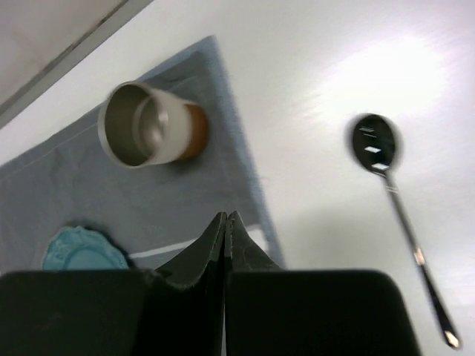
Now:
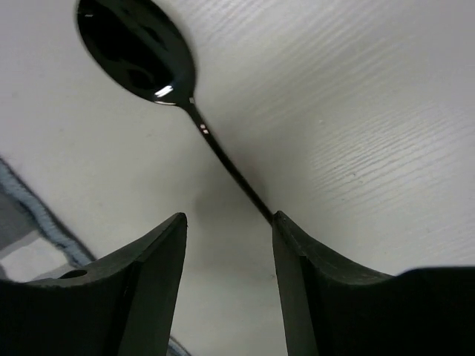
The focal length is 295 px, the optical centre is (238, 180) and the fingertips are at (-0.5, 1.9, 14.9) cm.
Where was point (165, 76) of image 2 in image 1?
[381, 159]
